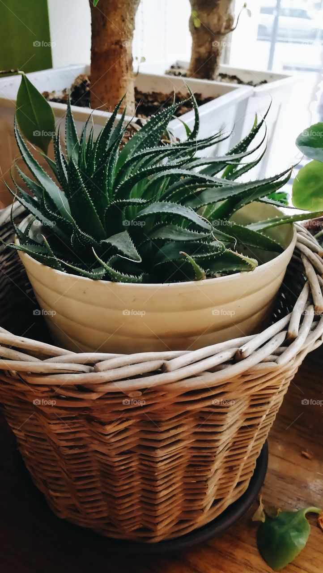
<question>how far between the round dark saucer at pixel (177, 541) and the green leaf at pixel (42, 175)
Measure in millimetres. Leave out the unit.</question>
<answer>291</answer>
